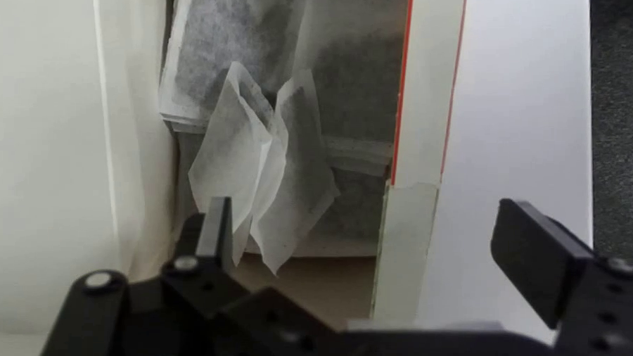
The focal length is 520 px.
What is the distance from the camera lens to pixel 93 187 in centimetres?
21.0

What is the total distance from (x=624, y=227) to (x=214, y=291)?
5.005ft

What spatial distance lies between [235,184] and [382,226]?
0.220 feet

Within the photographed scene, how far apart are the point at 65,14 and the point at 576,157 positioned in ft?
0.949

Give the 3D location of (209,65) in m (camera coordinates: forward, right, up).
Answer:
(0.249, -0.053, 0.056)

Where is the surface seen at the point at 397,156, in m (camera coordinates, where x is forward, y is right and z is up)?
(0.193, 0.030, 0.008)

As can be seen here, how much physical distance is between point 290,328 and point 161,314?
0.113ft

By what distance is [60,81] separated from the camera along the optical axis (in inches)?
7.66

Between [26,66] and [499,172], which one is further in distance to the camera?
[499,172]

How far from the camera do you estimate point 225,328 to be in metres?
0.094

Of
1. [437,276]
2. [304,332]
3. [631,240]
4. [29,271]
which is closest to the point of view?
[304,332]

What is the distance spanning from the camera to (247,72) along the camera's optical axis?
0.239m

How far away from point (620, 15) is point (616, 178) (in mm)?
396

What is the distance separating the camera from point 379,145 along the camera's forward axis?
259 millimetres

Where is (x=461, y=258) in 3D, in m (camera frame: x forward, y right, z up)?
(0.353, 0.096, -0.053)

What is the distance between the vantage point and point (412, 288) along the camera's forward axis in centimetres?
21.5

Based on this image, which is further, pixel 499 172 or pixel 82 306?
pixel 499 172

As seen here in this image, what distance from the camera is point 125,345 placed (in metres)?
0.106

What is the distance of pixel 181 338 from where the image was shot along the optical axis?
0.373 ft

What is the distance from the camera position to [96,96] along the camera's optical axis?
0.197 meters

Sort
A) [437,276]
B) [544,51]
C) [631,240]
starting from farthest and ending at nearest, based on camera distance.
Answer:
[631,240], [437,276], [544,51]

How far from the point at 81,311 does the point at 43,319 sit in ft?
0.555

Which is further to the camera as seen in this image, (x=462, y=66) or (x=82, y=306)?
(x=462, y=66)
